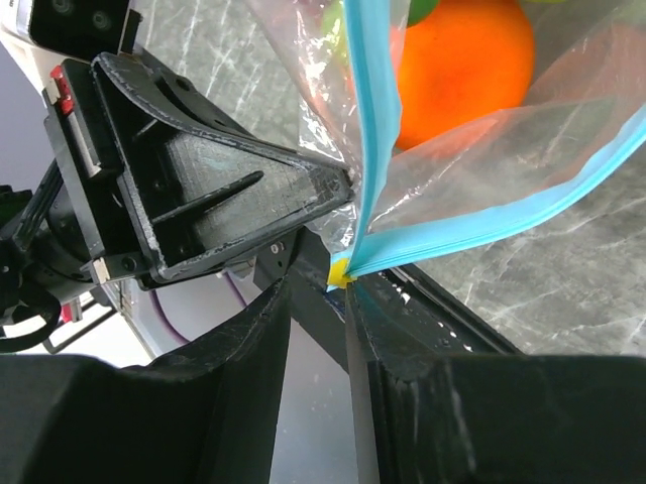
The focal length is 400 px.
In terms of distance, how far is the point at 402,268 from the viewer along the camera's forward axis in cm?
30.9

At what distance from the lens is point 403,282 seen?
0.309 meters

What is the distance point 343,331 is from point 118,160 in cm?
25.4

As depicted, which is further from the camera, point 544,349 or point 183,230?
point 544,349

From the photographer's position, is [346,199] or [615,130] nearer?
[346,199]

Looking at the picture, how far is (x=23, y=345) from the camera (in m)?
0.206

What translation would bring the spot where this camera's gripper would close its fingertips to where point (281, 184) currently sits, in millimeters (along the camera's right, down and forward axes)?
(-14, -40, 1)

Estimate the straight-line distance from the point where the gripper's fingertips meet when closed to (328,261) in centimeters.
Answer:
20.9

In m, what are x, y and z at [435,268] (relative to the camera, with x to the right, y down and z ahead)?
(0.075, 0.021, 0.285)

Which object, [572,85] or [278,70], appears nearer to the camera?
[572,85]

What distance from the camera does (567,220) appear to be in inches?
8.48

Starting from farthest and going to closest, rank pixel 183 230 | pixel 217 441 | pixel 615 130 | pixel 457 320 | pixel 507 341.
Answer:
pixel 457 320
pixel 507 341
pixel 615 130
pixel 183 230
pixel 217 441

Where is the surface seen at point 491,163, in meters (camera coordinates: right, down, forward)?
(0.095, -0.045, 0.233)

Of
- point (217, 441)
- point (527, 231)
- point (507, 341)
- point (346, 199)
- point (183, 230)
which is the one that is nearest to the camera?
point (217, 441)

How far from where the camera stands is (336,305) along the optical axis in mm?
363

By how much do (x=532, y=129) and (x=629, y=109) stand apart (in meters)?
0.043

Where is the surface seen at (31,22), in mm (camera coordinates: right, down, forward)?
(-130, -95, 171)

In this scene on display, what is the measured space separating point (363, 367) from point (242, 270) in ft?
1.317

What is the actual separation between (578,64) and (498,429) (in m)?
0.220

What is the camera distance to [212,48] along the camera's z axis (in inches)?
15.60

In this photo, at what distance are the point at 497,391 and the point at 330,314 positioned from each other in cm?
34.5

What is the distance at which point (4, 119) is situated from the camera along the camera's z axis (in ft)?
1.600

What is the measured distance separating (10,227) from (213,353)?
0.640ft

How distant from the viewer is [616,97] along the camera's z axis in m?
0.186

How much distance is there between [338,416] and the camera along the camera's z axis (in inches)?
16.03

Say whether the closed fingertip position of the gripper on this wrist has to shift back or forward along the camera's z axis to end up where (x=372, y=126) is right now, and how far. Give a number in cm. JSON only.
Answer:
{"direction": "back", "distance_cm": 4.2}

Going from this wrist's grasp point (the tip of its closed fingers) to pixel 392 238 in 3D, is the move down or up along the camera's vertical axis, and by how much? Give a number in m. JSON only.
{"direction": "up", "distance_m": 0.019}
